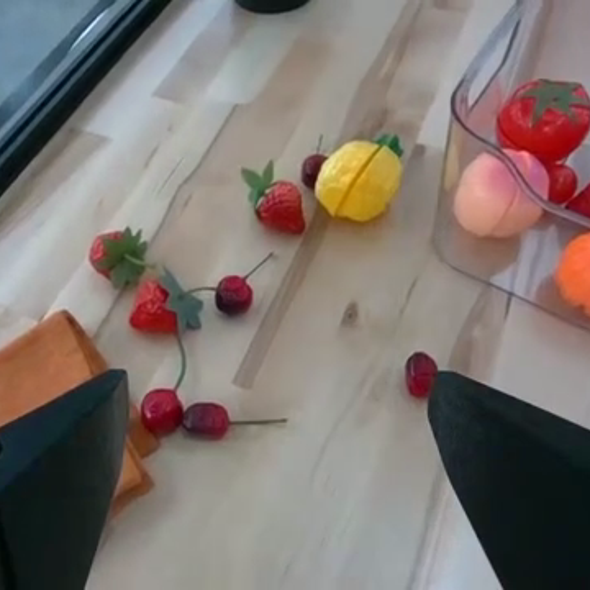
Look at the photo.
Operator: The yellow fruit — how wide is it in reality?
(A) 0.088 meters
(B) 0.053 meters
Robot: (B) 0.053 meters
